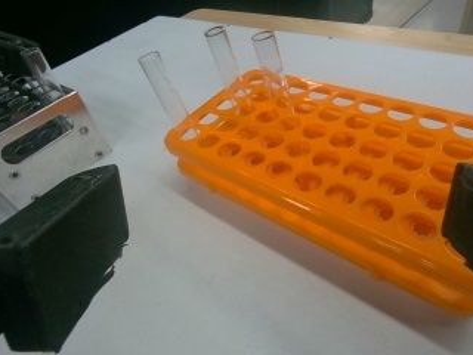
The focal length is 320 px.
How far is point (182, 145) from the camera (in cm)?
25.0
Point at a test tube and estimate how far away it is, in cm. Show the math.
Pixel: (151, 62)
Edge pixels: (147, 53), (180, 119)
Size in pixels = sqrt((180 - 147)^2 + (119 - 53)^2) = 74 px
Real size ≈ 5.3 cm
Distance = focal length * real size / size in pixels = 320 * 5.3 / 74 = 22.9 cm
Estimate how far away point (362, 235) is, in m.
0.171
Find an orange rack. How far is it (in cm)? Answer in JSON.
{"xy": [345, 175], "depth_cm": 20.3}
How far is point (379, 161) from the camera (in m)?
0.200
